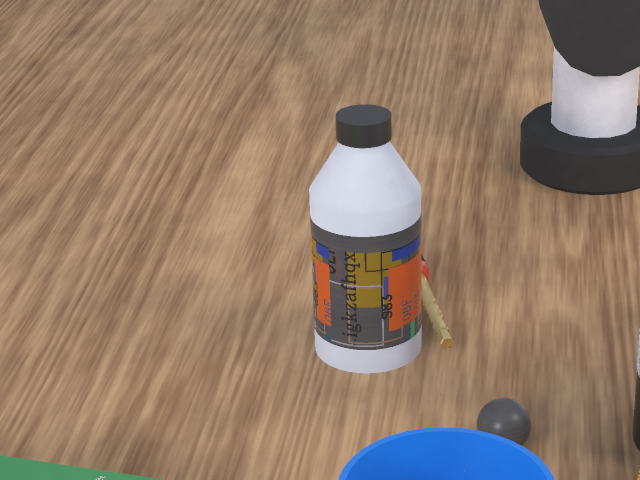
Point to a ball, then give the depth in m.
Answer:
[505, 420], 0.774 m

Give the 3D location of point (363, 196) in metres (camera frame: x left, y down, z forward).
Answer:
(-0.023, -0.023, 0.819)

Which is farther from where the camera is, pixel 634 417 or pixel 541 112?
pixel 541 112

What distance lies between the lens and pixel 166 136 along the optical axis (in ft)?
3.868

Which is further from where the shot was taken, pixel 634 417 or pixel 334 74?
pixel 334 74

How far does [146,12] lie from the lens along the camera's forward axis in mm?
1450

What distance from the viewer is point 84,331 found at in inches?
36.03

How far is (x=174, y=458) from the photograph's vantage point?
79.5 cm

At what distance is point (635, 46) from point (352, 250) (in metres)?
0.299

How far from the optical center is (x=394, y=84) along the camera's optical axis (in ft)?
4.140

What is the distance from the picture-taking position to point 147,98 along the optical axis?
4.106 feet

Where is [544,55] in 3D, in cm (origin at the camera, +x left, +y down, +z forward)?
(-19.0, -15.6, 131.2)

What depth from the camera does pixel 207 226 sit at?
1037 mm

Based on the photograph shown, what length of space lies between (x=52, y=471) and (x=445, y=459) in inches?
7.66

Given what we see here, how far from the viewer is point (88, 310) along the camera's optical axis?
3.077 ft

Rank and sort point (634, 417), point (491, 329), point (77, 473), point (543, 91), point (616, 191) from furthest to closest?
point (543, 91), point (616, 191), point (491, 329), point (634, 417), point (77, 473)

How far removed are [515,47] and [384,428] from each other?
597 mm

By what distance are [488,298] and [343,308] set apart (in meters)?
0.125
